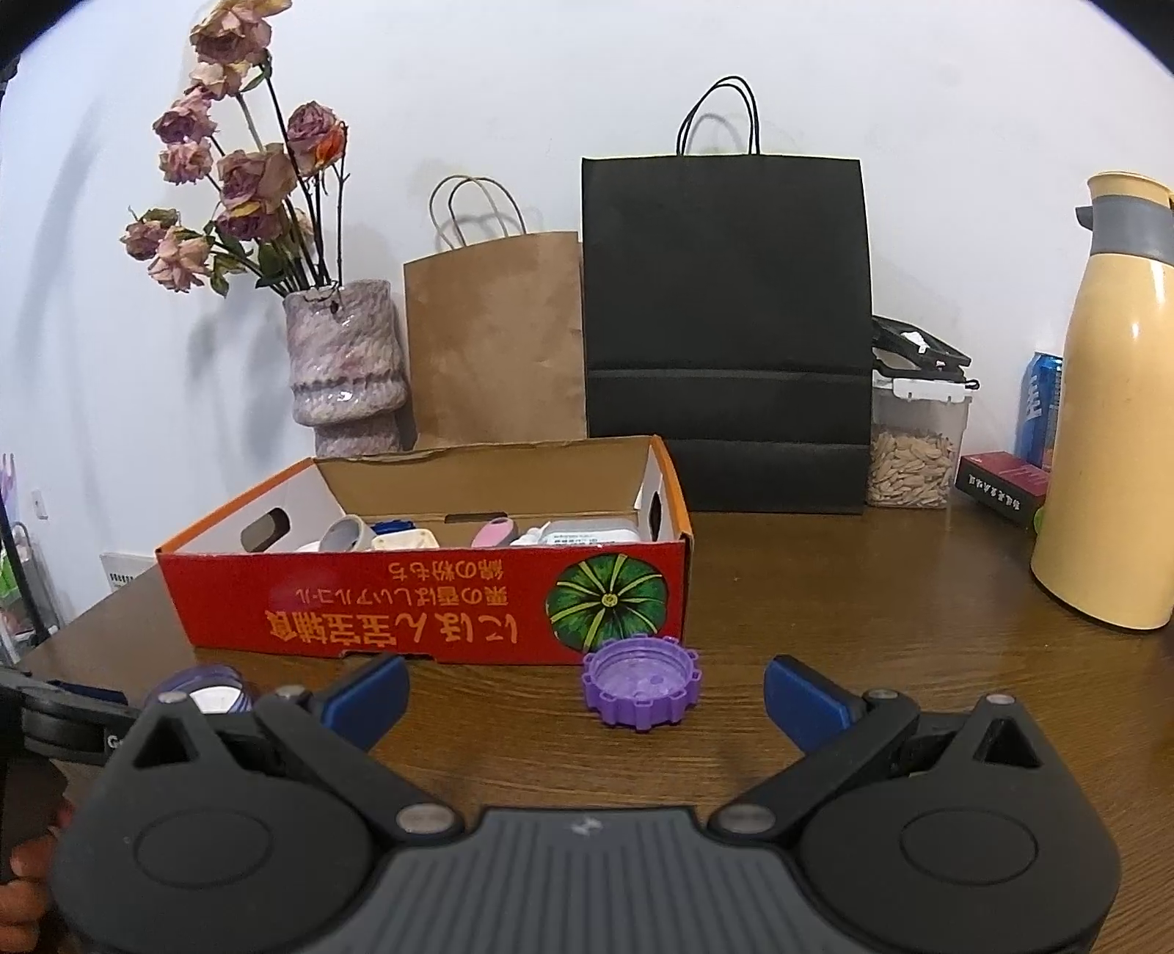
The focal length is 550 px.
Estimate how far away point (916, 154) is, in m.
0.416
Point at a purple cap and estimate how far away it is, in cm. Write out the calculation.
Location: (640, 682)
Edges: (582, 684), (700, 684)
Size in pixels = 700 − 582 = 118 px
Physical size ≈ 5.3 cm
Depth = focal length × physical size ÷ size in pixels = 550 × 5.3 ÷ 118 = 24.7 cm
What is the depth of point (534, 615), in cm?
27.0
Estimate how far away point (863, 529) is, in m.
0.431
